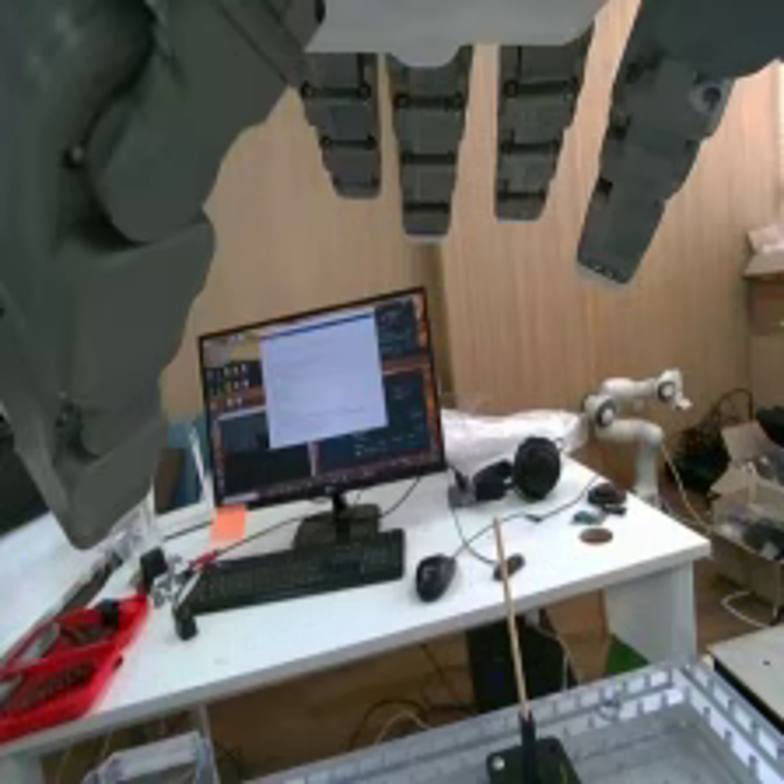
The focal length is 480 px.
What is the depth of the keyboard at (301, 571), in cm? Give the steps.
Actual size ≈ 43.6 cm
Edges: (191, 592), (404, 553)
Apparent size = sqrt((404 - 191)^2 + (592 - 553)^2) = 217 px
Depth = focal length * actual size / apparent size = 480 * 43.6 / 217 = 96.4 cm
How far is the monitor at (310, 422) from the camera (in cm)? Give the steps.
Actual size ≈ 53.4 cm
Edges: (211, 435), (440, 406)
Apparent size = sqrt((440 - 211)^2 + (435 - 406)^2) = 231 px
Depth = focal length * actual size / apparent size = 480 * 53.4 / 231 = 111.0 cm
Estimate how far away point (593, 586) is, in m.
0.789
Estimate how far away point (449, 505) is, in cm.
113.8
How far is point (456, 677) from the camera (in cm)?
184.6
